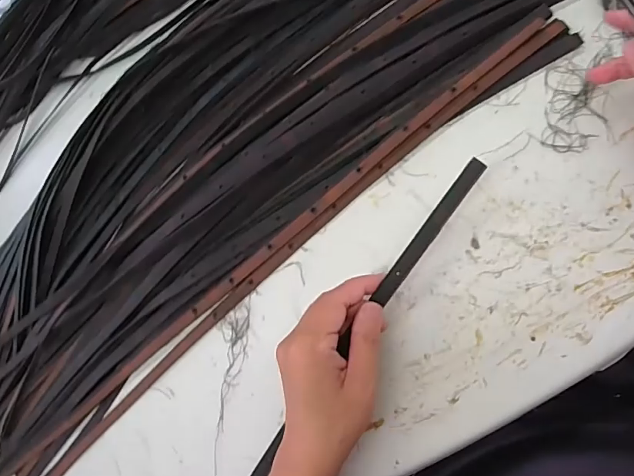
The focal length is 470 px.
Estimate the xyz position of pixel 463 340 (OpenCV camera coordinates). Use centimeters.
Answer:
(10.4, 7.5, 32.7)

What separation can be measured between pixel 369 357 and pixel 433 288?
0.073 metres

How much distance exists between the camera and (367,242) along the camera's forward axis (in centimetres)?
37.2

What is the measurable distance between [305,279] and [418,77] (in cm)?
19.0

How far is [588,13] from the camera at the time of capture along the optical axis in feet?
1.074

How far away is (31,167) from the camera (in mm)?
619

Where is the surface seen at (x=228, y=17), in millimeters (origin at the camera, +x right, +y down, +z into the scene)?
(-100, -216, 436)

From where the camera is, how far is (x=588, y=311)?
0.956ft

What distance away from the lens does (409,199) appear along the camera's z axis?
36.6cm

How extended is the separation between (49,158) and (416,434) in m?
0.599

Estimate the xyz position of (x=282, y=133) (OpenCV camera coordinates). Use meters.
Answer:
(-0.033, -0.090, 0.408)

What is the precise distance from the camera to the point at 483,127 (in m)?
0.353

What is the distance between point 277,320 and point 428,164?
179 mm

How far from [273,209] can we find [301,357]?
148 mm

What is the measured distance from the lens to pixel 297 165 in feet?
1.312

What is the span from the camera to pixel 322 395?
0.961 ft

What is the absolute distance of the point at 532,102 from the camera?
1.110ft
